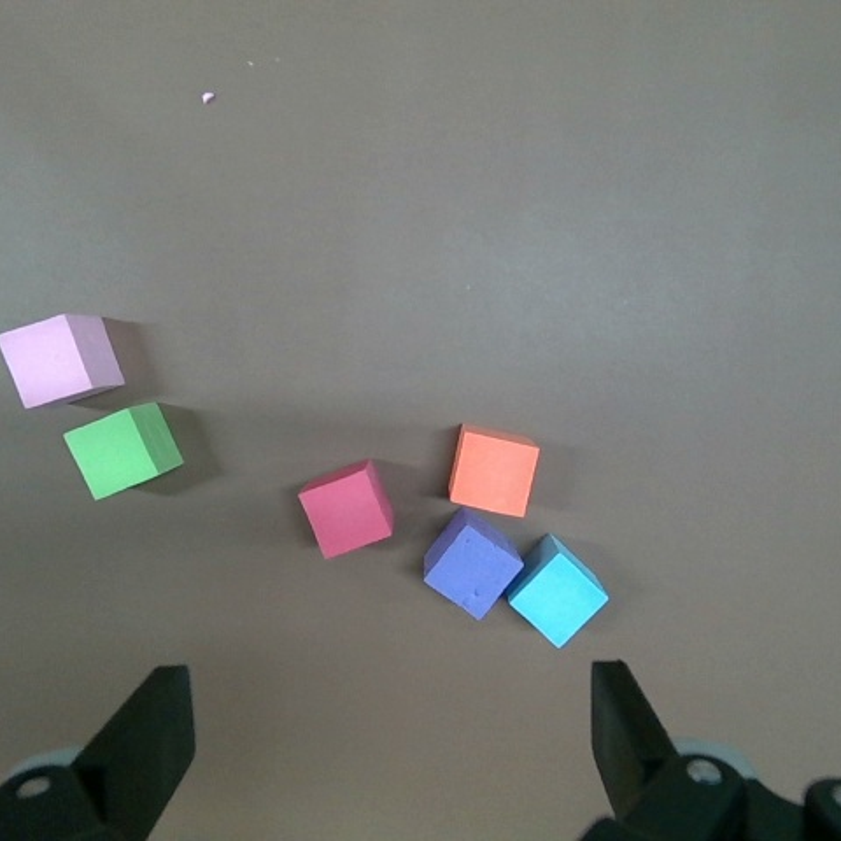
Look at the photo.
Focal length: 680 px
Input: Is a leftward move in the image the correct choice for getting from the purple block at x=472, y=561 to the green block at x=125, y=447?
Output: yes
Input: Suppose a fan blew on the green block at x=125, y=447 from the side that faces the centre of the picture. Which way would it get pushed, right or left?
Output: left
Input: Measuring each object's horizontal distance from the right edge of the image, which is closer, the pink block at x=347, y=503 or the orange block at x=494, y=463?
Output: the orange block
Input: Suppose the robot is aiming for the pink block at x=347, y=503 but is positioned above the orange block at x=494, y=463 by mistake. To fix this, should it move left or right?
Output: left
